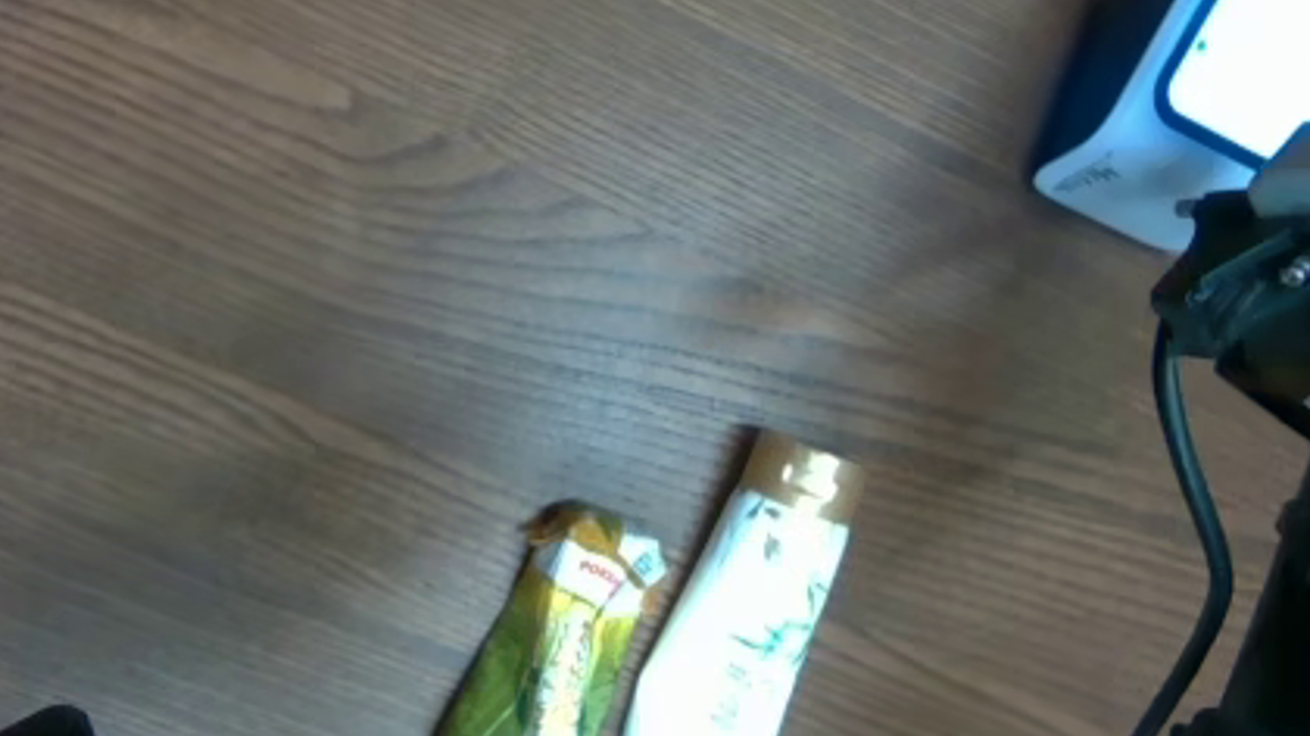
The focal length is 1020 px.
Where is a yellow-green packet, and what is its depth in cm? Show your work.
Location: (522, 728)
Edge pixels: (477, 658), (605, 707)
Size in the image = √((605 - 477)² + (707 - 658)²) = 137 px
Real size ≈ 5.4 cm
Distance from the camera = focal length · real size / size in the image = 1020 · 5.4 / 137 = 40.2 cm
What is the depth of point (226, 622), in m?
0.400
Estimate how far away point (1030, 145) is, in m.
0.458
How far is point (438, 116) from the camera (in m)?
0.409
